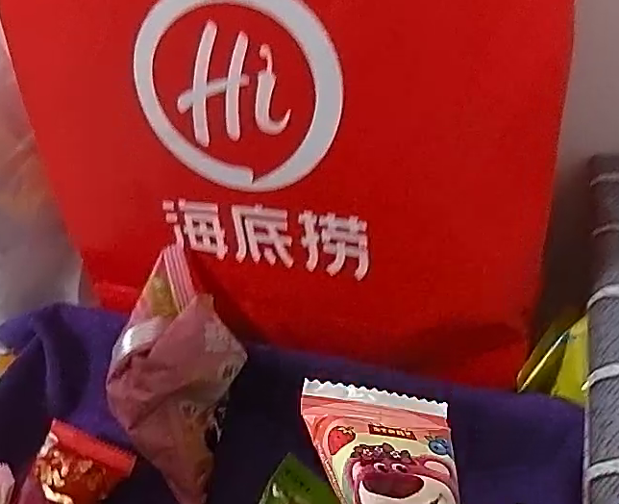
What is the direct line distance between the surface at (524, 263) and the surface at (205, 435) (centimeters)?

15.0 cm

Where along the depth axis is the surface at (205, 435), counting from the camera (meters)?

0.245 m

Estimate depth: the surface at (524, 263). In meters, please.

0.207 m

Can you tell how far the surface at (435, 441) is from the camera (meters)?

0.126 m

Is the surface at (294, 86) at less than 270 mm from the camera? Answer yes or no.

yes

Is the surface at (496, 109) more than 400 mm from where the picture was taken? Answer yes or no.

no

